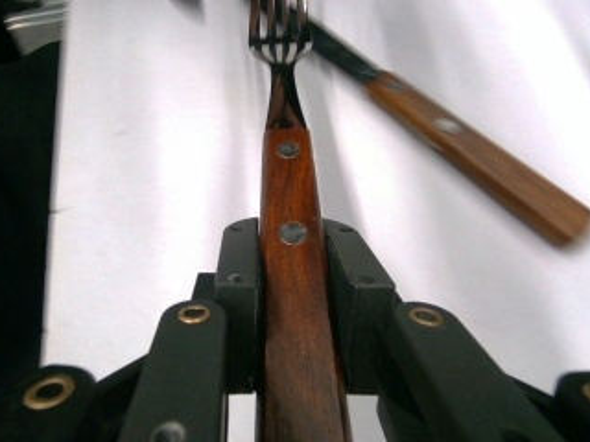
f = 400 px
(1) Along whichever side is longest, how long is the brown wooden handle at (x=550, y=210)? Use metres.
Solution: About 0.097 metres.
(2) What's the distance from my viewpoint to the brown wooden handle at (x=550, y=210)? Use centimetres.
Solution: About 14.3 centimetres.
